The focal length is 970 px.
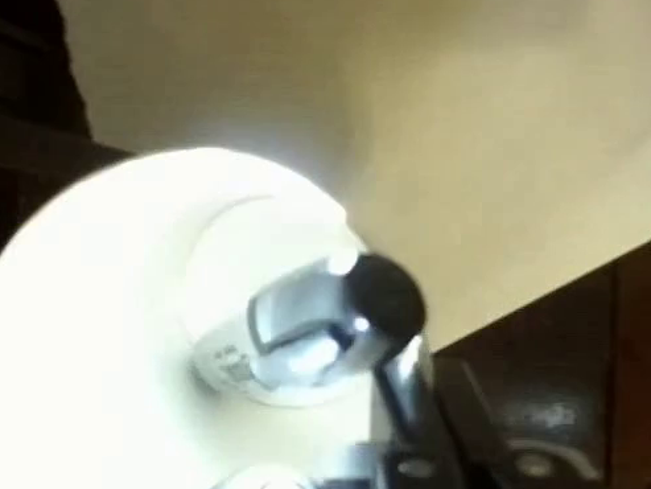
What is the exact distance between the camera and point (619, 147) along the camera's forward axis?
35.8 centimetres

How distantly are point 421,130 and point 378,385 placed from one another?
0.768 feet

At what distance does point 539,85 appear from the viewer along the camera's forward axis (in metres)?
0.37

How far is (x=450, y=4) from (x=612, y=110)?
74mm

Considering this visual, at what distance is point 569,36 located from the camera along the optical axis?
36.7 centimetres

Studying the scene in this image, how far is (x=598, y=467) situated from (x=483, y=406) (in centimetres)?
22.3

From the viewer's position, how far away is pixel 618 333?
1.167 ft

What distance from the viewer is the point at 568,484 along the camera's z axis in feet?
0.41

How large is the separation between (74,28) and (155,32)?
0.04 metres

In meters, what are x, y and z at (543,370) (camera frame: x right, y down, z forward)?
(0.080, 0.047, 0.363)

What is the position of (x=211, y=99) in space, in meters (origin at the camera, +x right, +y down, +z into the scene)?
(-0.049, -0.062, 0.416)

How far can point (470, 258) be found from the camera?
1.224 feet

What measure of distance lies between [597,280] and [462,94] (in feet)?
0.28

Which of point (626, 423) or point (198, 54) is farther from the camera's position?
point (198, 54)

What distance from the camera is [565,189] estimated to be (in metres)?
0.36

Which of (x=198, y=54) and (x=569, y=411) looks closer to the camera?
(x=569, y=411)

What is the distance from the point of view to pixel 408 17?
389 mm

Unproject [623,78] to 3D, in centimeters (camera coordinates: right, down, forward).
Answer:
(10.6, -5.9, 35.9)

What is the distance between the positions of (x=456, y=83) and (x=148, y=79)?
136 mm

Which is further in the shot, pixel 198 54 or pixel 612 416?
pixel 198 54

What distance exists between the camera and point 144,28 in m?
0.43
